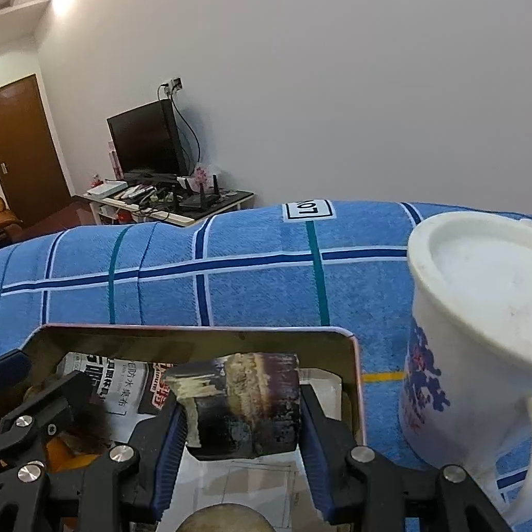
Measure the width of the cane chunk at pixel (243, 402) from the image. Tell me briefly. The cane chunk at pixel (243, 402) is approximately 3.7 cm in width.
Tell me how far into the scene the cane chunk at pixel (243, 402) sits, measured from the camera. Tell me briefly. The cane chunk at pixel (243, 402) appears at a camera distance of 9.6 cm.
